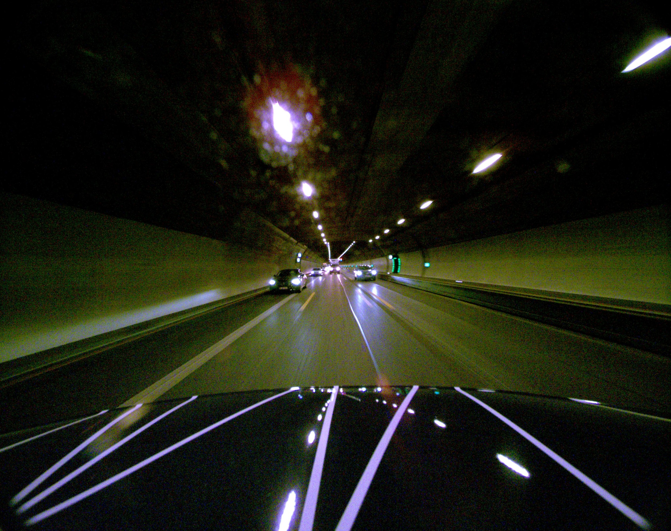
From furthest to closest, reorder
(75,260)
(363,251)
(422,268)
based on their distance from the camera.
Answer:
1. (363,251)
2. (422,268)
3. (75,260)

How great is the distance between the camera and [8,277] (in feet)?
14.2

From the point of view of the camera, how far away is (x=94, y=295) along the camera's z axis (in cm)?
577

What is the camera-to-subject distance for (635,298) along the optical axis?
756 cm

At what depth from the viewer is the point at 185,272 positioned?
9.38 meters

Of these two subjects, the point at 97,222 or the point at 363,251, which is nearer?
the point at 97,222

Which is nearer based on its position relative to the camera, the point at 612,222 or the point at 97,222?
the point at 97,222

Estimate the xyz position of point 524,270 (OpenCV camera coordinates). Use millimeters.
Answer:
(9728, 131, 12241)

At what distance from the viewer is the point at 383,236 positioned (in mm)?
27162

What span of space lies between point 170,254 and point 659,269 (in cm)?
1588

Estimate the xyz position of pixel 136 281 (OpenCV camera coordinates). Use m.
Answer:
(-6.01, 0.39, 7.08)

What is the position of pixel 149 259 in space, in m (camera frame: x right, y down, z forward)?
(-6.01, -0.27, 7.57)

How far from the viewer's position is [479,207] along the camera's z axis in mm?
13000

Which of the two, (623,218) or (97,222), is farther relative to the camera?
(623,218)

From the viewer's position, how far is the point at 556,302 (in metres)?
9.23

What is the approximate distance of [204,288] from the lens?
1043 centimetres

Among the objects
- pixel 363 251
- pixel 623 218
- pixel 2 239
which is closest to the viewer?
pixel 2 239

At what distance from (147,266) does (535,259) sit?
16272mm

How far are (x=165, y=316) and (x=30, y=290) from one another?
134 inches

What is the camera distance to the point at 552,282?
10571 millimetres

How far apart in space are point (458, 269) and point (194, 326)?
18382mm

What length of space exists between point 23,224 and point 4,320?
1779 mm

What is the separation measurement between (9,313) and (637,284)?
16.0m
